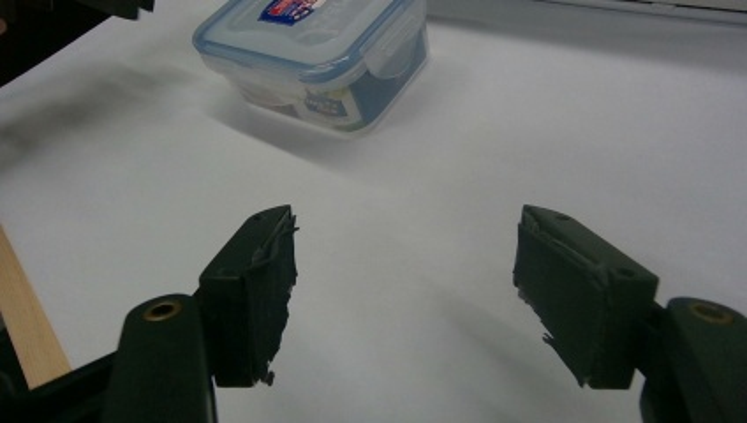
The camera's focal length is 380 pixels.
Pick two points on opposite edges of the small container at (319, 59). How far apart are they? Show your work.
Physical size ≈ 12.2 cm
Edge pixels: (208, 66), (421, 66)
Size in pixels = 421 − 208 = 213 px
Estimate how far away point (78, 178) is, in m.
0.268
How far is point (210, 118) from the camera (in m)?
0.263
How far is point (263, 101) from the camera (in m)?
0.234
